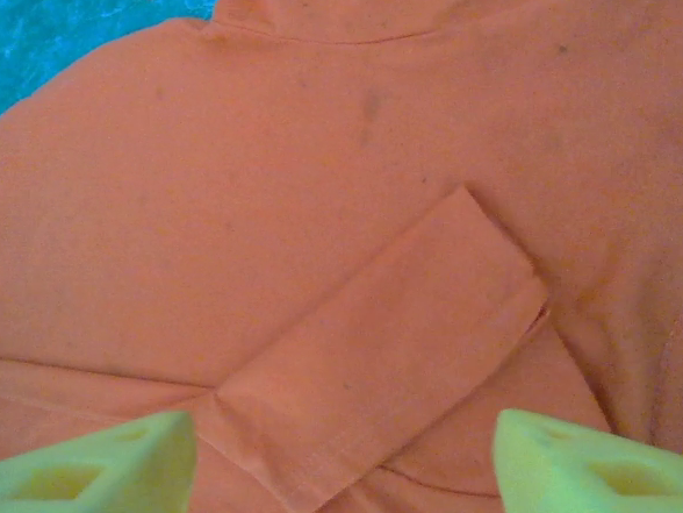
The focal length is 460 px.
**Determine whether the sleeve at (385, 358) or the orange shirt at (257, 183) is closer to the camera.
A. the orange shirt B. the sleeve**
B. the sleeve

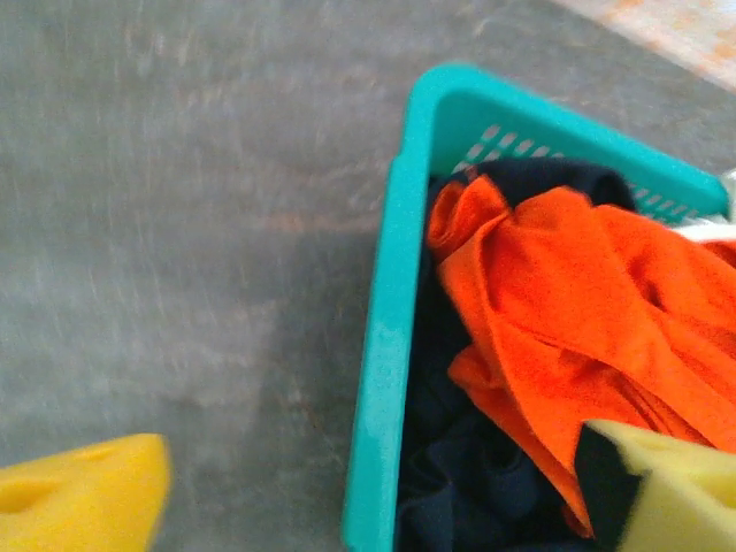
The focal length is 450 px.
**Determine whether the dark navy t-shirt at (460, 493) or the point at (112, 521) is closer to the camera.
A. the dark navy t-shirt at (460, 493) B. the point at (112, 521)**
B. the point at (112, 521)

